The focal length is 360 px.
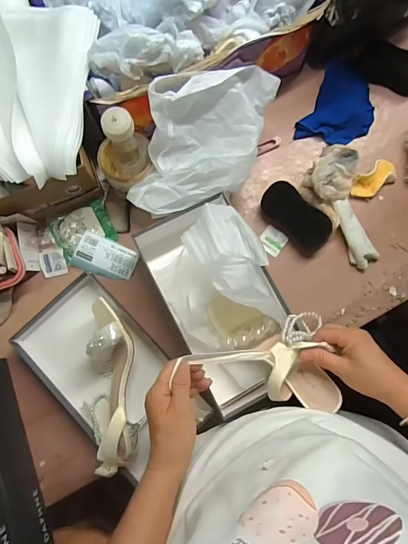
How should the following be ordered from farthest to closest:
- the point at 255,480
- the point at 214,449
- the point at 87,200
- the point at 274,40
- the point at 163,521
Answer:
the point at 87,200, the point at 274,40, the point at 214,449, the point at 163,521, the point at 255,480

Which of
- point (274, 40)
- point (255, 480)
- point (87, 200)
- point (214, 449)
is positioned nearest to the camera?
point (255, 480)

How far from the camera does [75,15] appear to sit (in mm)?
493

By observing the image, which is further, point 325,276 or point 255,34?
point 325,276

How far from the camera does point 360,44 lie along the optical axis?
64.5 centimetres

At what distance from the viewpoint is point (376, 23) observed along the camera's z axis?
606mm

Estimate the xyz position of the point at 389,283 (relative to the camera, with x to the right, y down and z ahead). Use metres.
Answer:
(0.320, 0.019, 0.612)

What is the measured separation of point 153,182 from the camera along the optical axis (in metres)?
0.552

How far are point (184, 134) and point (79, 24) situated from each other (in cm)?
20.3

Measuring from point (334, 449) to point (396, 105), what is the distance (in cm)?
63.9

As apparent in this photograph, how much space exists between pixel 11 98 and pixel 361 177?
564mm

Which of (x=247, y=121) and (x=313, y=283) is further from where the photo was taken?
(x=313, y=283)

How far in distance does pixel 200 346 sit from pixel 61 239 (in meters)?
0.301

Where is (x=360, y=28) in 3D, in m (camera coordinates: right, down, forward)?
(0.268, -0.417, 0.609)

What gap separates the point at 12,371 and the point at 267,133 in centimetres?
60.5

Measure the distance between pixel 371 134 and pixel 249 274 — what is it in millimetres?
379

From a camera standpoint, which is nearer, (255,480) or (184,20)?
(255,480)

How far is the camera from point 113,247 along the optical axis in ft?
2.000

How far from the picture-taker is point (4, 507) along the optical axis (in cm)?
46.0

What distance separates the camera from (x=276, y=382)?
1.452 ft

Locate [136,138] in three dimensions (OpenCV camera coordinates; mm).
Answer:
(-98, -193, 515)

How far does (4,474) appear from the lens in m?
0.485

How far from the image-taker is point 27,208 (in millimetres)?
560
